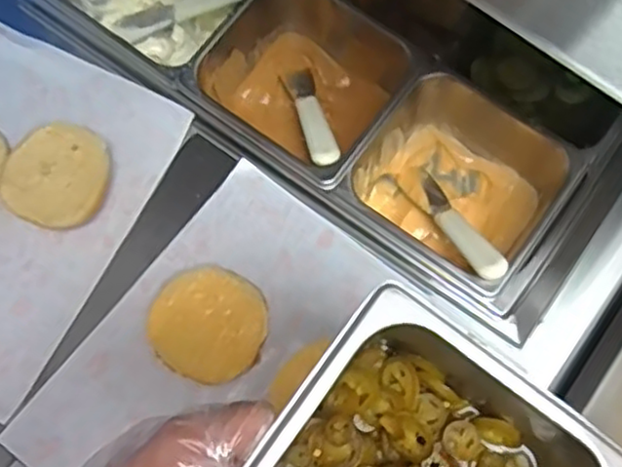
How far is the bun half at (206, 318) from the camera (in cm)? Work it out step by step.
Edge pixels: (145, 325), (268, 325)
Real size: about 10.2 cm
Size in pixels = 268 - 145 = 123 px
Focal length: about 690 px
Depth = focal length * real size / size in pixels = 690 * 10.2 / 123 = 57.2 cm
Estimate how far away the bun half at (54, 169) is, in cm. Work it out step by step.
Edge pixels: (0, 176), (110, 175)
Real size: about 9.5 cm
Size in pixels = sqrt((110 - 0)^2 + (176 - 175)^2) = 110 px
Depth = focal length * real size / size in pixels = 690 * 9.5 / 110 = 59.6 cm
